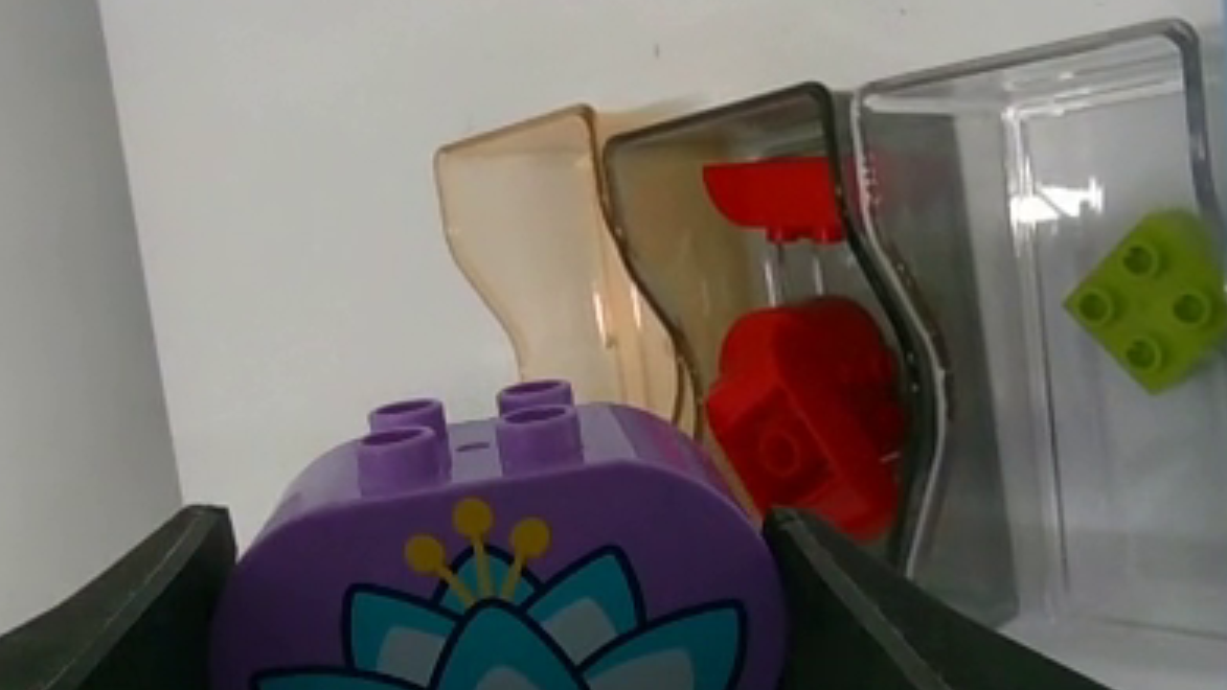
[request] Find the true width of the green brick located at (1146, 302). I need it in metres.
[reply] 0.034 m
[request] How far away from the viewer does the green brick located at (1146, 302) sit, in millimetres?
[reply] 295 mm
